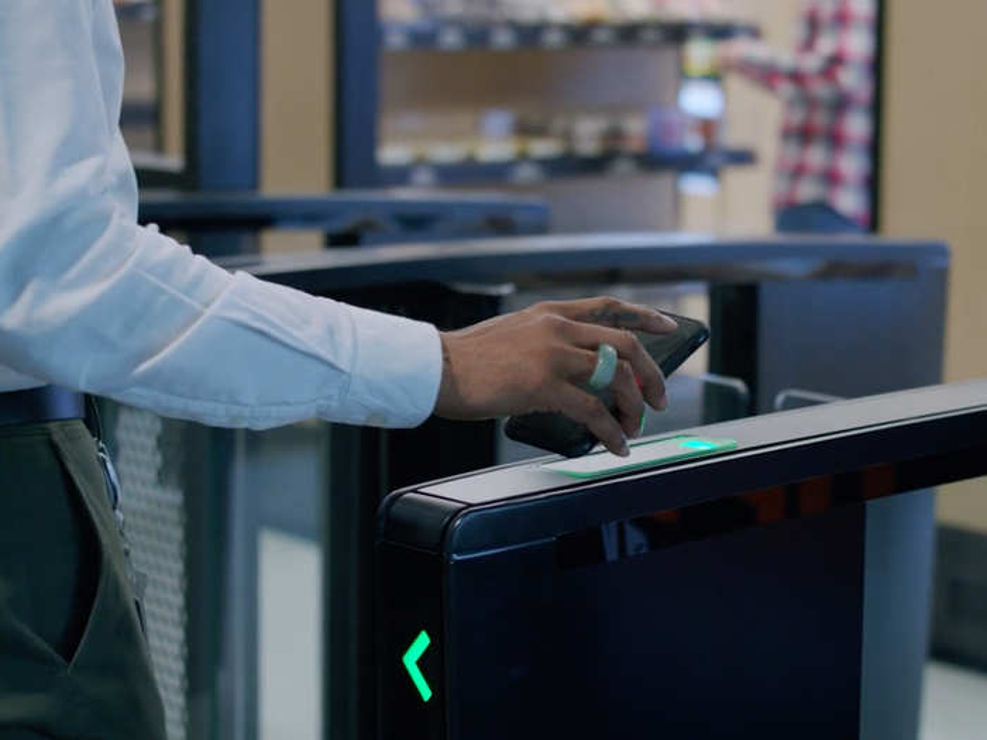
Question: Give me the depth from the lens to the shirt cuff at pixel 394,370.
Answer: roughly 194.6 cm

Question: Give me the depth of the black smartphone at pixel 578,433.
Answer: roughly 195.5 cm

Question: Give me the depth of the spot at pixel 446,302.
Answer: roughly 243.5 cm

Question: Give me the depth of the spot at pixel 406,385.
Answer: roughly 194.7 cm

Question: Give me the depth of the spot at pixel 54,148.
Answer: roughly 189.6 cm

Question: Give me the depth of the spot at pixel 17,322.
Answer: roughly 189.7 cm

